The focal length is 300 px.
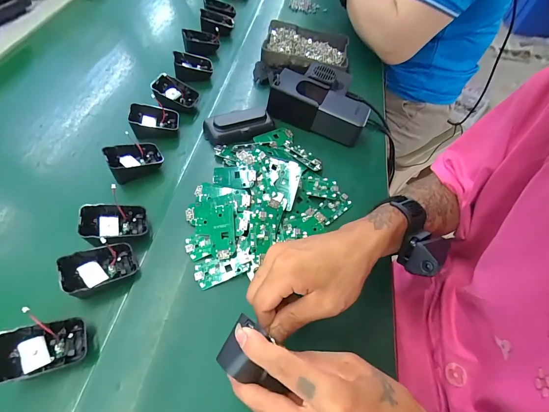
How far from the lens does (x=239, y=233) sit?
1.159 feet

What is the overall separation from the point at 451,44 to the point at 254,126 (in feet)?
1.59

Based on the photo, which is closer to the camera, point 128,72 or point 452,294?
point 452,294

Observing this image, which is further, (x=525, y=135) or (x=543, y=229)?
(x=525, y=135)

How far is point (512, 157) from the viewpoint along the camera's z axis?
0.910 feet

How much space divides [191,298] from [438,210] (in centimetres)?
30.1

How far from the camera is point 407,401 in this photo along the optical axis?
21.2 cm

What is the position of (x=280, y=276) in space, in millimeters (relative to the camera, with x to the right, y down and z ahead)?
(5, 56, 237)

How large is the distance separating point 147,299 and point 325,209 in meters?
0.25

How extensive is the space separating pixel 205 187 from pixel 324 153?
0.638 ft

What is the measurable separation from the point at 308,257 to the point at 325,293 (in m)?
0.03

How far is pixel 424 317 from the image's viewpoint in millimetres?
393

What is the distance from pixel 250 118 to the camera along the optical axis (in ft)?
1.50

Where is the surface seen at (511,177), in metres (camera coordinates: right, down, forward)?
(0.228, -0.028, 0.285)

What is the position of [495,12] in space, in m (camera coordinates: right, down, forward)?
(0.440, -0.385, 0.588)

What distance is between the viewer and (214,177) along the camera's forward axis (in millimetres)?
402

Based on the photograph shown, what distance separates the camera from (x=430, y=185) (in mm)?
362

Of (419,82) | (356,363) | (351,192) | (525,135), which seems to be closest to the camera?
(356,363)

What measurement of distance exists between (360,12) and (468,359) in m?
0.61

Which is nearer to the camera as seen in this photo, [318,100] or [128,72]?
[318,100]

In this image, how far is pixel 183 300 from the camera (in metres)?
0.32

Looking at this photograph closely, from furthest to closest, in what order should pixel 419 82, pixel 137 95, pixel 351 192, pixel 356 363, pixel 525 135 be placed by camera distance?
1. pixel 419 82
2. pixel 137 95
3. pixel 351 192
4. pixel 525 135
5. pixel 356 363

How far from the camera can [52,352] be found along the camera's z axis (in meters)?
0.28
